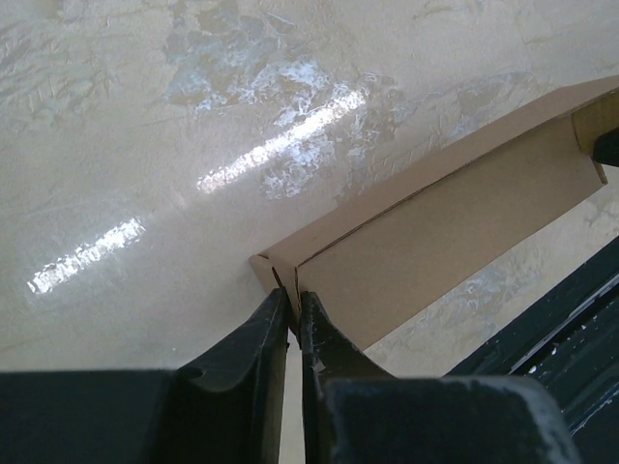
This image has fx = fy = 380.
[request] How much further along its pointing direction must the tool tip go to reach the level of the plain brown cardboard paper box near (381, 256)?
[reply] Approximately 0.9 inches.
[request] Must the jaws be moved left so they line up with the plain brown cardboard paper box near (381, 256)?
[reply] No.
